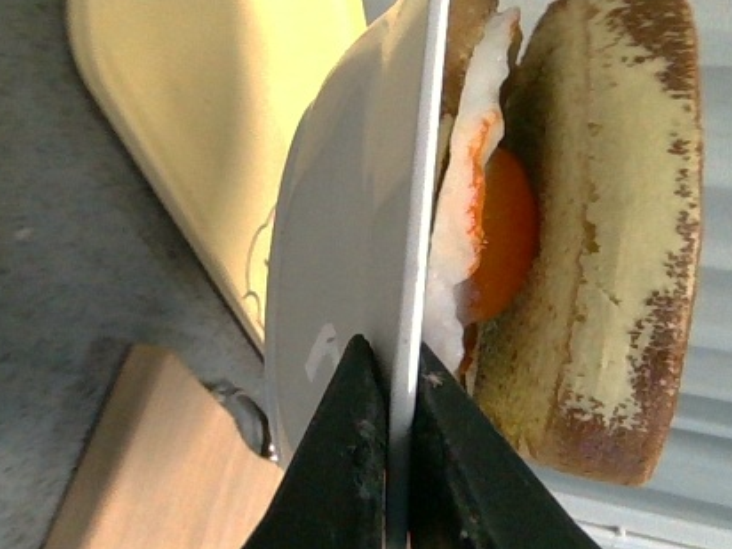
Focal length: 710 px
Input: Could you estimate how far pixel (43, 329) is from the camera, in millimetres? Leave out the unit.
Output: 208
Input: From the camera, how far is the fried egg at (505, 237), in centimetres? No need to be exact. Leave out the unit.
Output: 12
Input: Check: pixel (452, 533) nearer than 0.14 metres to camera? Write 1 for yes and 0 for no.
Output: 1
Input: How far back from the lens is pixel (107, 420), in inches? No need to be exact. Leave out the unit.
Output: 10
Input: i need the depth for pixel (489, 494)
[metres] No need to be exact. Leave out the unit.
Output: 0.07
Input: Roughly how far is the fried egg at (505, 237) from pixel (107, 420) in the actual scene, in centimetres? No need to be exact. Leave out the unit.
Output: 17
